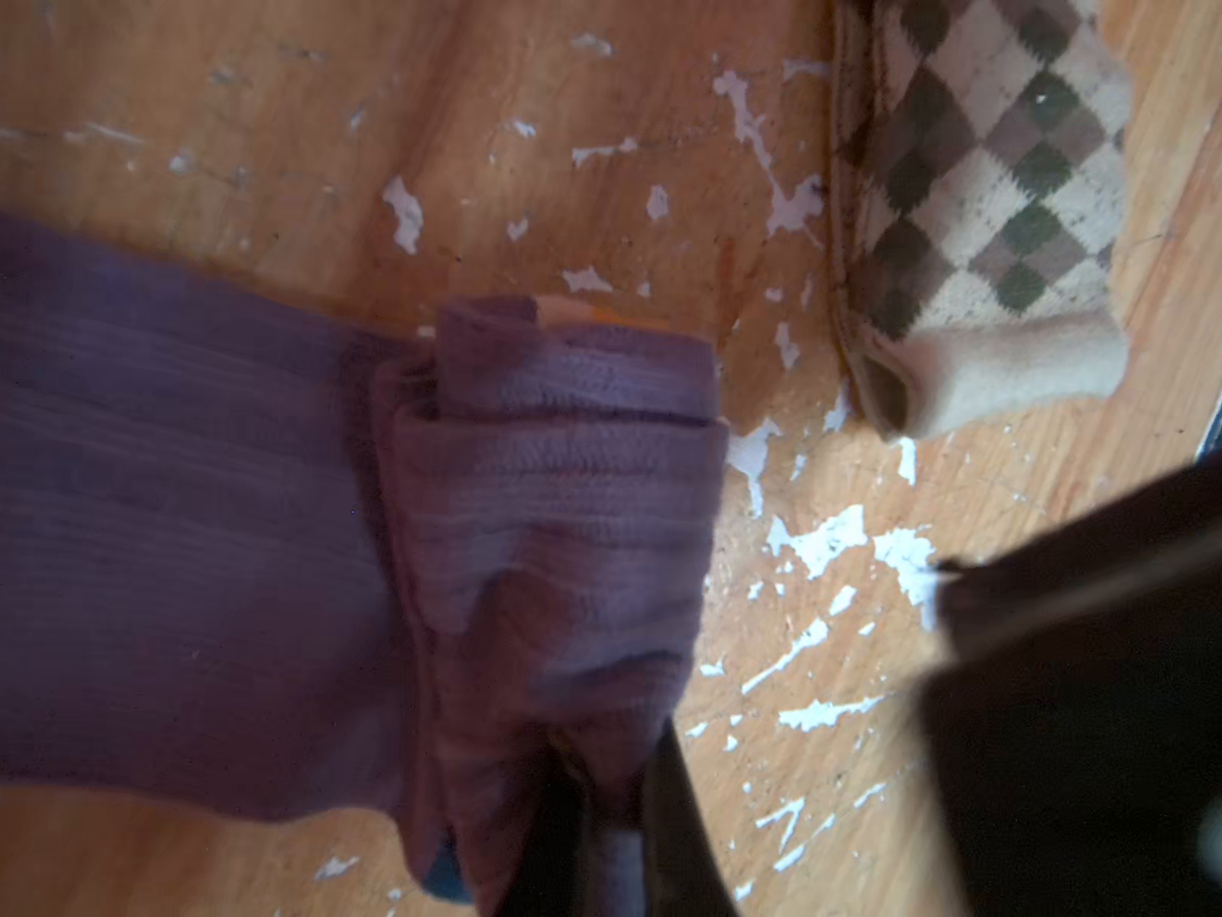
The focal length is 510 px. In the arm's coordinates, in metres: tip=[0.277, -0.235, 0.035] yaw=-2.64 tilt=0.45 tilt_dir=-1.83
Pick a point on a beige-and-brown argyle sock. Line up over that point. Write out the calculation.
Beige-and-brown argyle sock: at (980, 116)
Spot straight below the gripper: (572, 673)
Offset right in the image ≈ 0.094 m
Offset up in the image ≈ 0.116 m
Image right, in the arm's axes = (cos(yaw), sin(yaw)) = (cos(-2.64), sin(-2.64)) = (-0.877, -0.481)
Image up, in the arm's axes = (-sin(yaw), cos(yaw)) = (0.481, -0.877)
Move = offset right × image right + offset up × image up = 0.094 × (-0.877, -0.481) + 0.116 × (0.481, -0.877) = (-0.027, -0.147) m
Target = tip + move = (0.277, -0.235) + (-0.027, -0.147) = (0.250, -0.382) m
Distance to move = √((-0.027)² + (-0.147)²) = 0.149 m
Already lined up (within 0.02 m)? 0.149 ≥ 0.02, so no
